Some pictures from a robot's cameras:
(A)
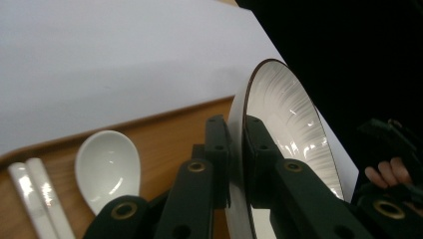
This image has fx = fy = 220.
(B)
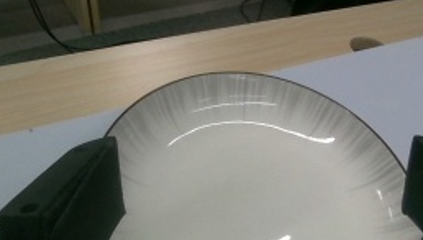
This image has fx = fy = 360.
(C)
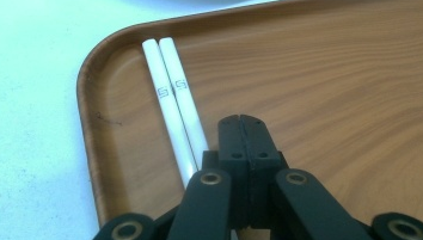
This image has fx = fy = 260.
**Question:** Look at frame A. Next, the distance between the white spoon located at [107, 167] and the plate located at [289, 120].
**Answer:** ~16 cm

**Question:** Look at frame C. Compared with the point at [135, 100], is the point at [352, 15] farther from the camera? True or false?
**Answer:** True.

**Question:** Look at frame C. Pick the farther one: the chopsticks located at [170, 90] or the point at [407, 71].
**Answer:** It's the point at [407, 71].

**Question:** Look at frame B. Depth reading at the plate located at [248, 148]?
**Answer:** I'd estimate 24 cm.

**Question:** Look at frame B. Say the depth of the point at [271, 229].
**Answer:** Roughly 20 cm from the viewpoint.

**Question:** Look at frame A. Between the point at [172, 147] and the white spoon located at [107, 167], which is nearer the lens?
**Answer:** The white spoon located at [107, 167] is the nearer one.

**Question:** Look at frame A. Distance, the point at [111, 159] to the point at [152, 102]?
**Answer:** About 9 cm apart.

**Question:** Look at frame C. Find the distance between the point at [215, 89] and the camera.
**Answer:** Looks like 13 cm.

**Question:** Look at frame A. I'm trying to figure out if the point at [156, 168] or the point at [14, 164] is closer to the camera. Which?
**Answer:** The point at [14, 164] is closer to the camera.

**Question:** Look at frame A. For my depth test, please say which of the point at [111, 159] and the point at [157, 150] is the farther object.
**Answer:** I'd go with the point at [157, 150].

